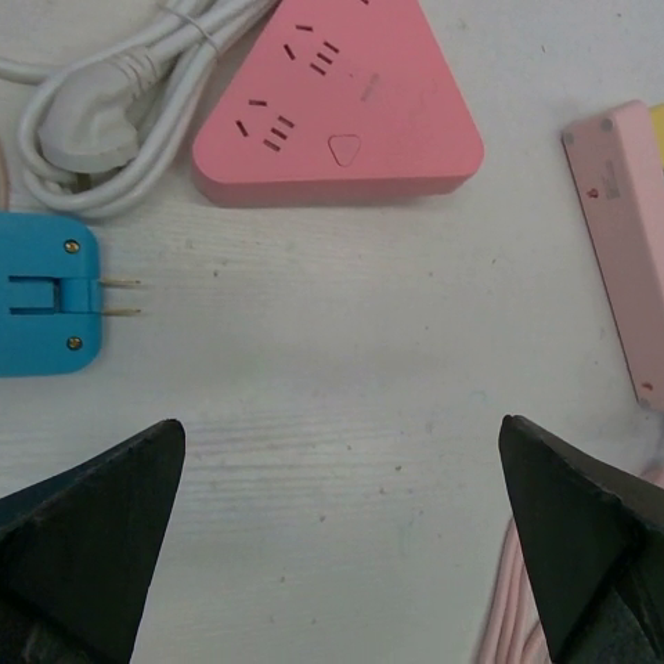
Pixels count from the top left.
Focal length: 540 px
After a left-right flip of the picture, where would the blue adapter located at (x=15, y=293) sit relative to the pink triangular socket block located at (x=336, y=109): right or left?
Right
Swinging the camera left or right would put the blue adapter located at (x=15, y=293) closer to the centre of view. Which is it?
Left
